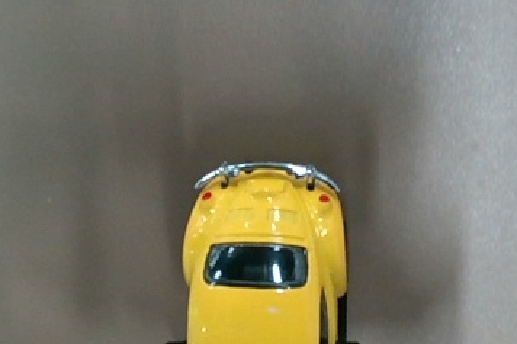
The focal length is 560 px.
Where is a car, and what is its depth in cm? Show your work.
Location: (265, 248)
Edge pixels: (188, 331), (342, 331)
Size in the image = 342 − 188 = 154 px
Physical size ≈ 4.1 cm
Depth = focal length × physical size / size in the image = 560 × 4.1 / 154 = 14.9 cm
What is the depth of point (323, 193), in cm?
15.2
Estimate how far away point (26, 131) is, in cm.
17.2
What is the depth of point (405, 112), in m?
0.161
